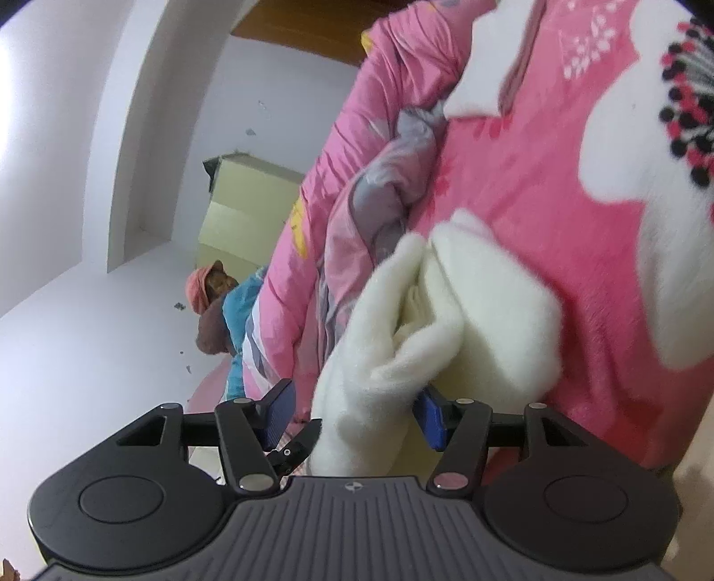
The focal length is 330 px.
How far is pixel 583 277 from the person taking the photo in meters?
0.136

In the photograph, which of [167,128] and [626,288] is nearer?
[626,288]

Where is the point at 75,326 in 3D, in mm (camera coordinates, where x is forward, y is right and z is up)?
(1716, -1933, -124)

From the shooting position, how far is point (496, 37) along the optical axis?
0.346 metres

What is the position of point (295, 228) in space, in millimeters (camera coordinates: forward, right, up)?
(795, -143, 195)

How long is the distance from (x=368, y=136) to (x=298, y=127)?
2140 millimetres

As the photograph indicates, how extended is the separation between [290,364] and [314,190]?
0.433 m

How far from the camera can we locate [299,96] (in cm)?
231.5

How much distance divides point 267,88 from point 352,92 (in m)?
2.190

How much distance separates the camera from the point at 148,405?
5.159 feet

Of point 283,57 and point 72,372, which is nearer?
point 72,372

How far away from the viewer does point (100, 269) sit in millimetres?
2257

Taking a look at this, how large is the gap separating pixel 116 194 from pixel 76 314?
98.0 centimetres

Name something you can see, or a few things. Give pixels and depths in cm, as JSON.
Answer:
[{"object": "folded white cloth", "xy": [478, 85], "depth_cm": 38.2}, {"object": "cardboard box", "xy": [246, 210], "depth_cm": 242.1}]

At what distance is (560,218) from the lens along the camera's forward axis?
17.1 centimetres

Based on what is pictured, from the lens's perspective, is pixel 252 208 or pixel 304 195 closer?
pixel 304 195

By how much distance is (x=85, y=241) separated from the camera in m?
2.142

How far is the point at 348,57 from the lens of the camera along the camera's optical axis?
184.8cm
